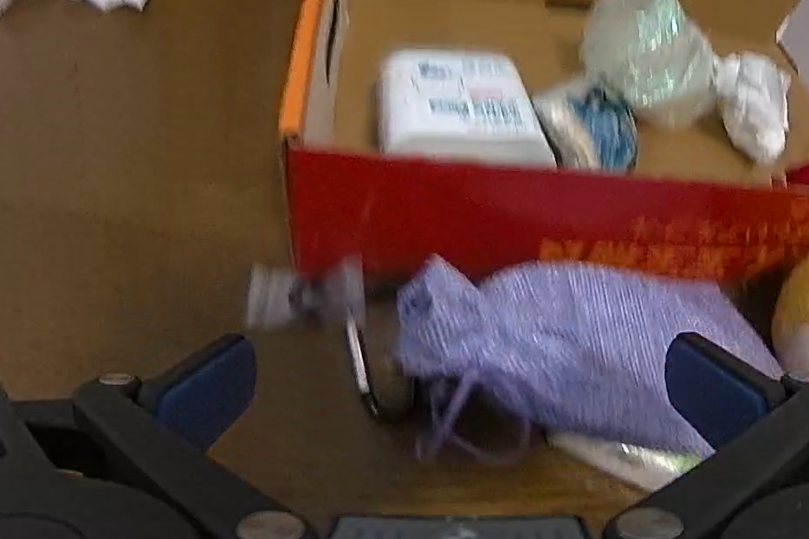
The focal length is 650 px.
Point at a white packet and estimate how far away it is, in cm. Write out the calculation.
Position in the image: (456, 111)
Edge pixels: (376, 101), (535, 111)
Apparent size = √((535 - 376)² + (111 - 101)²) = 159 px
Physical size ≈ 6.5 cm
Depth = focal length × physical size / apparent size = 650 × 6.5 / 159 = 26.6 cm
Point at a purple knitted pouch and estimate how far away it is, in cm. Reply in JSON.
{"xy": [570, 335], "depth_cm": 19.5}
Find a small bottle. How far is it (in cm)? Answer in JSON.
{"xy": [300, 292], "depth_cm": 23.1}
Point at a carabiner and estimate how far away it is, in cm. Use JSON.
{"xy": [371, 371], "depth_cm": 21.7}
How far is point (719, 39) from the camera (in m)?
0.426
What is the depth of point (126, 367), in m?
0.201
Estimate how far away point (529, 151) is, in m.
0.248
